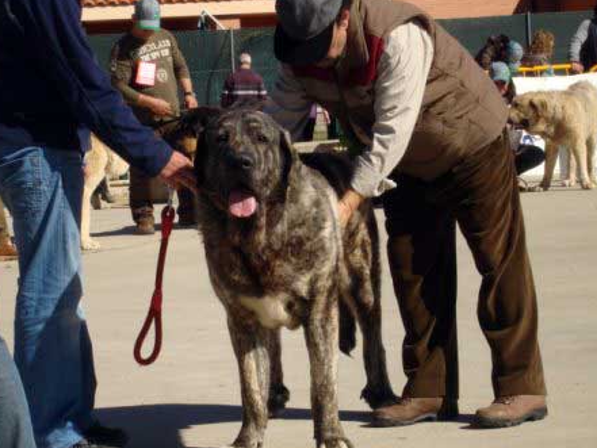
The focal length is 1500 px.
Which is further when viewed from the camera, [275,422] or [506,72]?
[506,72]

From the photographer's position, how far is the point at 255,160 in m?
5.42

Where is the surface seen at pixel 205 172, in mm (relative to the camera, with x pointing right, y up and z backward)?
(-346, 190, -5564)

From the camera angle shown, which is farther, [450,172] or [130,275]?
[130,275]

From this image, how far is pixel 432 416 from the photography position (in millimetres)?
6224

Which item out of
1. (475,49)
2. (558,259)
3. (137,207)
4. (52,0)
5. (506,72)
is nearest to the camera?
(52,0)

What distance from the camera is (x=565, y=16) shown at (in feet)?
92.3

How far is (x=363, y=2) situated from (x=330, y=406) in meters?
1.53

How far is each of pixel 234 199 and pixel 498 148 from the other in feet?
4.20

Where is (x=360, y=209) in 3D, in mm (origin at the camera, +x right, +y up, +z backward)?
(256, 61, -6197)

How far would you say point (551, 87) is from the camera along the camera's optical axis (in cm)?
1724

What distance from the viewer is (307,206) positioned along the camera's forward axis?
222 inches

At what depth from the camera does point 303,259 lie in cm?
561

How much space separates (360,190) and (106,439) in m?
1.41

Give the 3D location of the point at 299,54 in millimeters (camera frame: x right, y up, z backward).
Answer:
(5, 636, -5658)

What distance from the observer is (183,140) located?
12.9 metres

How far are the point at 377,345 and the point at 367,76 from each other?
1258mm

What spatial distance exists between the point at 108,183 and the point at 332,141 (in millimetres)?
3375

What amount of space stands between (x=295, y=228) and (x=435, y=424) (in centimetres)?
115

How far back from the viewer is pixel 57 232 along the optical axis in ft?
18.1

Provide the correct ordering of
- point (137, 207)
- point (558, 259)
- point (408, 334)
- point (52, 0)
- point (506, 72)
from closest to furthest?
point (52, 0) < point (408, 334) < point (558, 259) < point (137, 207) < point (506, 72)

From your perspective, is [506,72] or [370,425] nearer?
[370,425]

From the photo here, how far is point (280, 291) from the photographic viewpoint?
5612mm
